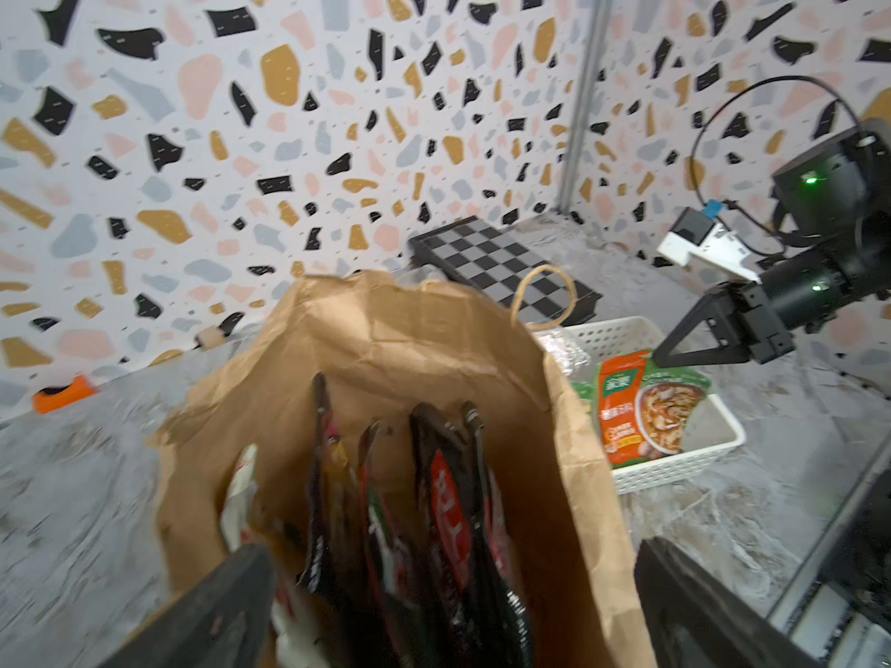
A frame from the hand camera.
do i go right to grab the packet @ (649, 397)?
Yes.
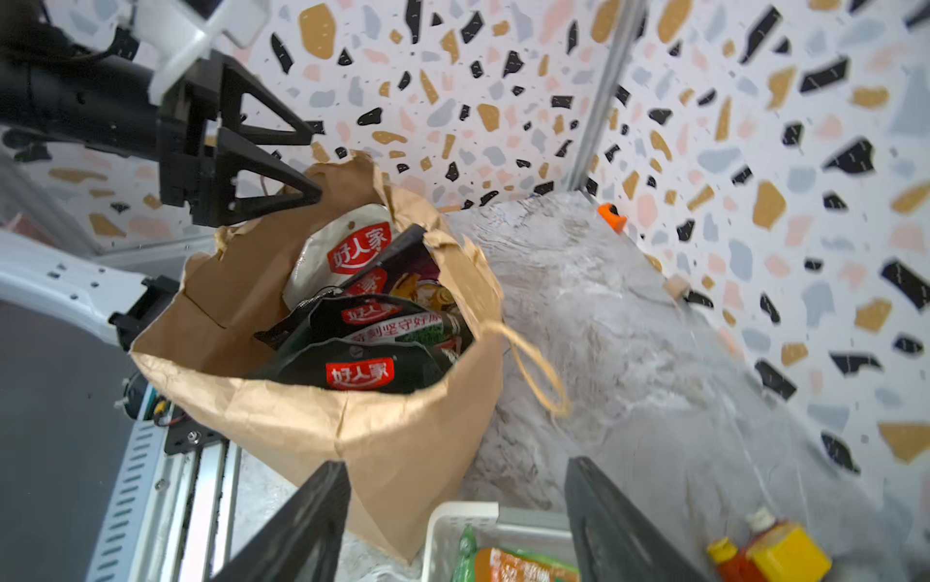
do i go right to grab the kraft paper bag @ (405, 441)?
No.
